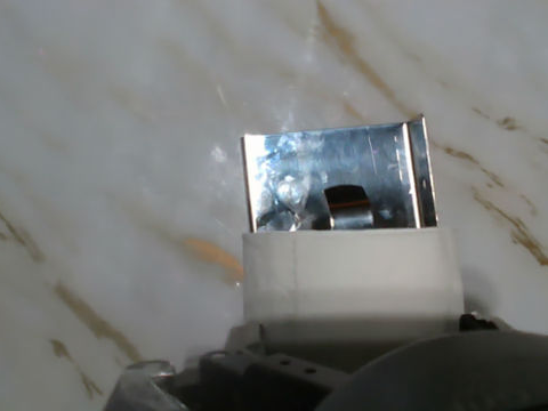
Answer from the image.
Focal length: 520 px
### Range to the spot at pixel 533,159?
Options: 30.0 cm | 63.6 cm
30.0 cm

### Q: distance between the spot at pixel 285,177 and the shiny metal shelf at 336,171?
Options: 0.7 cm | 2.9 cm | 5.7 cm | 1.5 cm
2.9 cm

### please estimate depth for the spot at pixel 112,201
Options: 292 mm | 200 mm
292 mm

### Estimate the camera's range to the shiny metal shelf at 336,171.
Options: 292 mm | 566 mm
292 mm

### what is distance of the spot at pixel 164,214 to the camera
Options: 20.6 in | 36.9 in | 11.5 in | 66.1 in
11.5 in

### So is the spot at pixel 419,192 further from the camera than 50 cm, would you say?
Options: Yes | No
No

